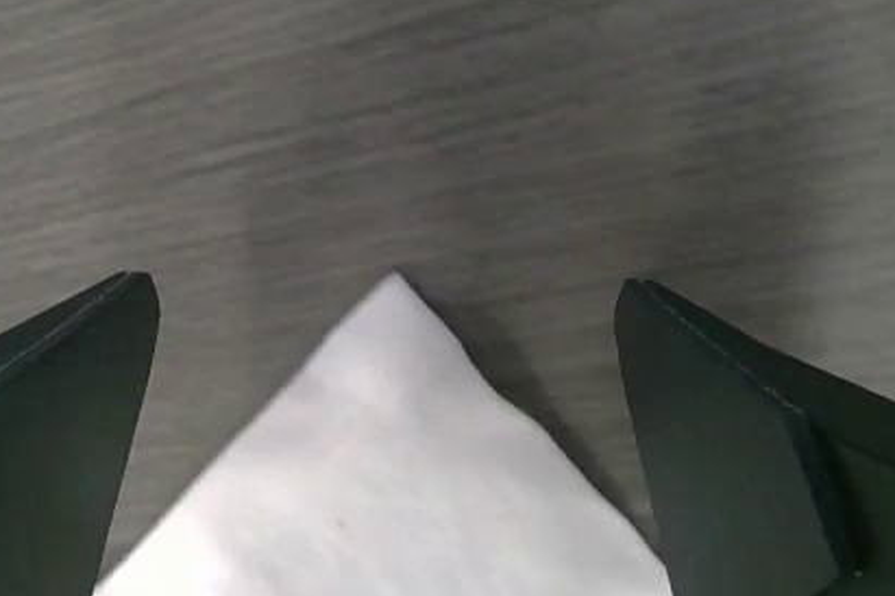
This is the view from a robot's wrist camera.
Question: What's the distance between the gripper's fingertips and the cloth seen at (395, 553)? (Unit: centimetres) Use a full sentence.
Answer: The distance separating the cloth seen at (395, 553) from the fingertips is 6.4 centimetres.

